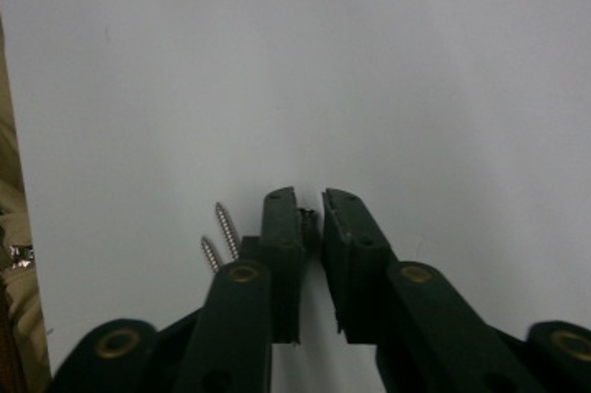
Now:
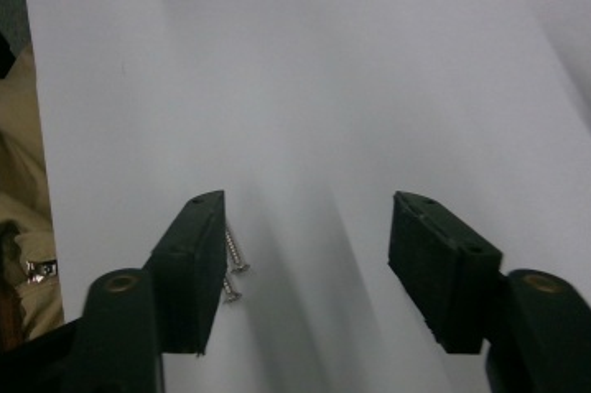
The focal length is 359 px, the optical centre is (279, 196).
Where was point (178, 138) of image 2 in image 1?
[170, 120]
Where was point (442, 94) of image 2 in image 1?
[477, 73]
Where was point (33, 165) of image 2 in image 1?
[15, 138]
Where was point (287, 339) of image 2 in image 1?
[291, 351]
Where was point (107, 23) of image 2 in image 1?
out of view
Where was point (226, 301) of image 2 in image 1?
hidden
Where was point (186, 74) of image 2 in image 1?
[179, 43]
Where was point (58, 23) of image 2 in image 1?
out of view
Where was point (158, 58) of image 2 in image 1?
[147, 22]
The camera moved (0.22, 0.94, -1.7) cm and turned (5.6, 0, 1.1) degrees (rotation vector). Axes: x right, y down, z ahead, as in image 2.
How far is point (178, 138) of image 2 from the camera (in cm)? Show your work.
In image 1: (170, 120)
Lens distortion: small
Without the rotation = (170, 120) rotated by (-5.6, 0, -1.1) degrees = (171, 158)
Parallax in y = 158 - 138 = 20 px
Pixels from centre = 158 - 196 = -38 px
Depth = (focal length * move down - pixels from centre * move ahead) / parallax = (359 * 0.94 - (-38) * (-1.7)) / 20 = (337.46 - 64.6) / 20 = 272.86 / 20 = 13.6 cm
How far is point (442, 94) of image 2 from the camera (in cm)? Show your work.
In image 1: (477, 73)
Lens distortion: small
Without the rotation = (477, 73) rotated by (-5.6, 0, -1.1) degrees = (469, 107)
Parallax in x = 469 - 442 = 27 px
Pixels from centre = 469 - 279 = 190 px
Depth = (focal length * move right - pixels from centre * move ahead) / parallax = (359 * 0.22 - 190 * (-1.7)) / 27 = (78.98 - (-323)) / 27 = 401.98 / 27 = 14.9 cm
